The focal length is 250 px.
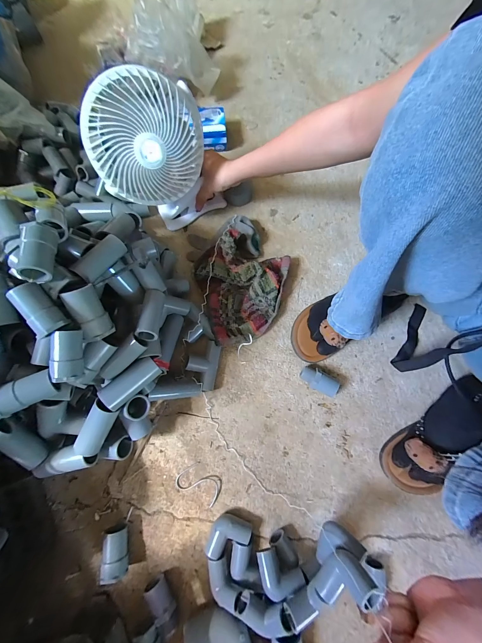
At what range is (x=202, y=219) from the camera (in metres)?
0.557

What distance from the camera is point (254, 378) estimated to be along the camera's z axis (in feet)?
1.532

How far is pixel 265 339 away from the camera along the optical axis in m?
0.487

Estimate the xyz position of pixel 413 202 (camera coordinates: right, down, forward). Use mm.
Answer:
(92, -64, 136)

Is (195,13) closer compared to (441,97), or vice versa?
(441,97)

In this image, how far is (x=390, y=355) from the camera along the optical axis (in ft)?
1.579

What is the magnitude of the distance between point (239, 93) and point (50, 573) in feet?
3.525

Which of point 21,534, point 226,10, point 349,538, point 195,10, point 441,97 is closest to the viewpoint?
point 441,97

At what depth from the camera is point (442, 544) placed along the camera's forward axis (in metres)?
0.404

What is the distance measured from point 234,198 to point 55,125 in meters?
0.389

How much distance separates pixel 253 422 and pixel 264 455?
0.056 meters

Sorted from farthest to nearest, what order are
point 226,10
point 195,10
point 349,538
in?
point 226,10
point 195,10
point 349,538

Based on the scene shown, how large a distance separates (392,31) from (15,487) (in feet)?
4.662

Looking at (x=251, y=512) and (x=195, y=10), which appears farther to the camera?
(x=195, y=10)

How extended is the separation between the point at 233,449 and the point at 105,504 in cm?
22.3

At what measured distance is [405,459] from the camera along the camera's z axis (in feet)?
1.330

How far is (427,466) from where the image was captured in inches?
14.85

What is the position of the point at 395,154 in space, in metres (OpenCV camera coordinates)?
(0.085, -0.092, 0.141)

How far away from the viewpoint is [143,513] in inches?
16.21

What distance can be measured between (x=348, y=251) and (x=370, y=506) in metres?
0.470

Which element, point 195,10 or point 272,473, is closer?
point 272,473

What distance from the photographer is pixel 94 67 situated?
66.3cm

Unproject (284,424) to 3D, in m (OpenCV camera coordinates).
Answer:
(0.076, 0.180, 0.446)
